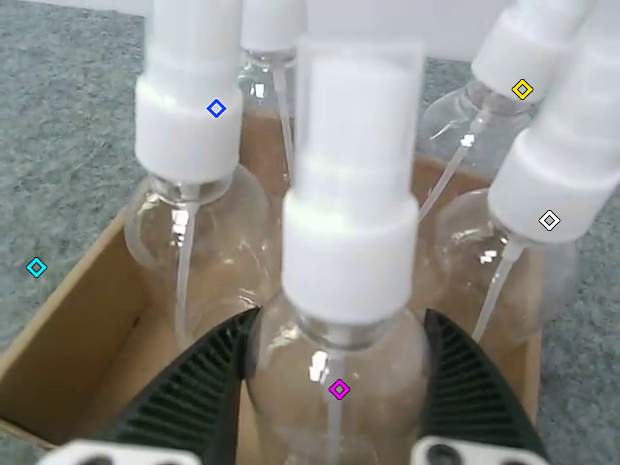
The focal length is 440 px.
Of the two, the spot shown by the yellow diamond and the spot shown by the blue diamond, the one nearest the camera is the spot shown by the blue diamond.
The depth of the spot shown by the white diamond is 10 centimeters.
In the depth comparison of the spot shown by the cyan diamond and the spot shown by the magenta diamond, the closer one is the spot shown by the magenta diamond.
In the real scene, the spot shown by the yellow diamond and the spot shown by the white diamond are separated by 5 centimeters, point to point.
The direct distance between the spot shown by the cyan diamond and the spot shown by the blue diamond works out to 17 centimeters.
